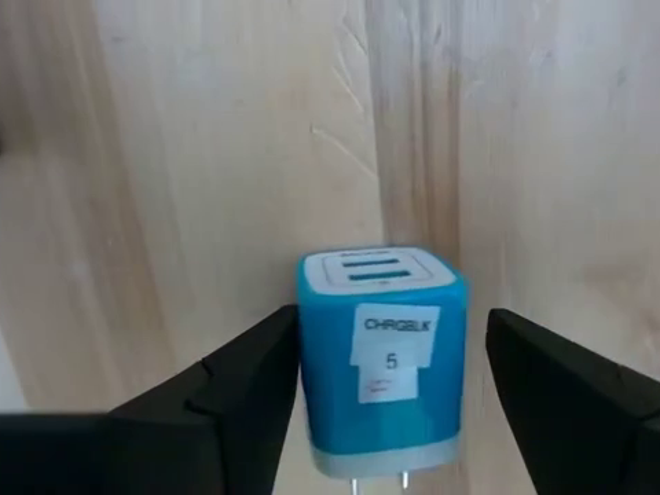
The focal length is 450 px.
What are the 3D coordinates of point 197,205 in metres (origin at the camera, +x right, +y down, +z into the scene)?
(-0.030, -0.010, 0.104)

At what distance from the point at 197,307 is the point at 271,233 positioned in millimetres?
26

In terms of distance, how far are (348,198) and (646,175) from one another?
0.08 m

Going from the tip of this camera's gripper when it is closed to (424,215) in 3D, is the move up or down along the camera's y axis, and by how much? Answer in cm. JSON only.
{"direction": "up", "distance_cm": 2.7}

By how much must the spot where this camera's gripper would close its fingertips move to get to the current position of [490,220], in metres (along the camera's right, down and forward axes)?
(0.024, -0.026, 0.003)

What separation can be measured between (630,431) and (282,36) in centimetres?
9.4

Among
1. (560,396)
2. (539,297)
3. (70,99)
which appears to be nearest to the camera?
(560,396)

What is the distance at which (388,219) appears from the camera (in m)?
0.11

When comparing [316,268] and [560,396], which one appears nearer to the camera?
[560,396]

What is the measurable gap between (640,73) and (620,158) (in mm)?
21

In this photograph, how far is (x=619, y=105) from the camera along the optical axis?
106 millimetres

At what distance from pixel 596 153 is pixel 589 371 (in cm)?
6.4

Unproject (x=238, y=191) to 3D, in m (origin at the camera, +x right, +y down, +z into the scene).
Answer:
(-0.021, -0.013, 0.104)

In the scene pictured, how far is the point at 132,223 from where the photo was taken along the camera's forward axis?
10.4 centimetres

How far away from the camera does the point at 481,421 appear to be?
12.8 cm

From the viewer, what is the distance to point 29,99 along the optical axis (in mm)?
95

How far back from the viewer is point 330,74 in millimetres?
98

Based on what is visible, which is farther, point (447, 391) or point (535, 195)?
point (535, 195)

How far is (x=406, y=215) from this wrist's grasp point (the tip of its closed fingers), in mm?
27

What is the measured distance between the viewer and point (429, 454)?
0.09m

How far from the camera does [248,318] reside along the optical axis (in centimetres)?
11.2

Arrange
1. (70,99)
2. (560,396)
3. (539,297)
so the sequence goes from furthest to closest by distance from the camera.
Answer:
(539,297) → (70,99) → (560,396)

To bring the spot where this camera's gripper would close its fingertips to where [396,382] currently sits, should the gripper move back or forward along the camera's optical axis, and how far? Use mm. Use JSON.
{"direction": "back", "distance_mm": 27}

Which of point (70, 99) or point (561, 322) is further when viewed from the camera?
point (561, 322)

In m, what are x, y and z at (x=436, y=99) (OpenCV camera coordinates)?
(0.025, -0.034, 0.102)

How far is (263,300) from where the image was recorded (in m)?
0.11

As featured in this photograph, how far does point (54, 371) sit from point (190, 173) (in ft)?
0.20
